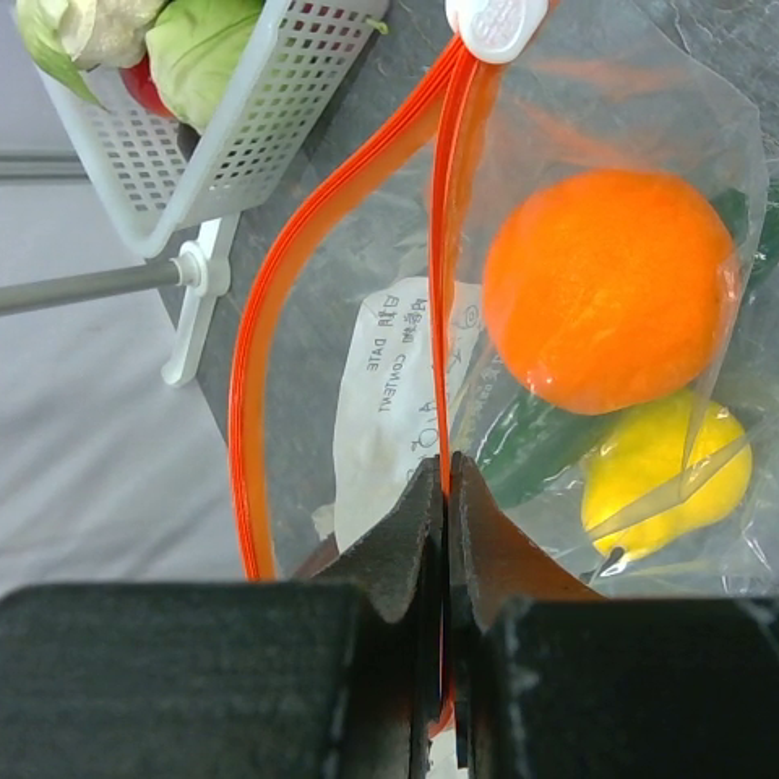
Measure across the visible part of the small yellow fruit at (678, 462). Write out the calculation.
True size ~ 7.7 cm
Edge pixels: (582, 508), (744, 432)
Apparent size = sqrt((744 - 582)**2 + (508 - 432)**2) = 179 px
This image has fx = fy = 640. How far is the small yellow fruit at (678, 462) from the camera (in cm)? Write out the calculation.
Depth = focal length * true size / apparent size = 640 * 7.7 / 179 = 27.5 cm
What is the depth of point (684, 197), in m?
0.194
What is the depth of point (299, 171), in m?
0.508
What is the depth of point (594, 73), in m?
0.315
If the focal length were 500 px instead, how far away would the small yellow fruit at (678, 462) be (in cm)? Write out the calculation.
Depth = focal length * true size / apparent size = 500 * 7.7 / 179 = 21.5 cm
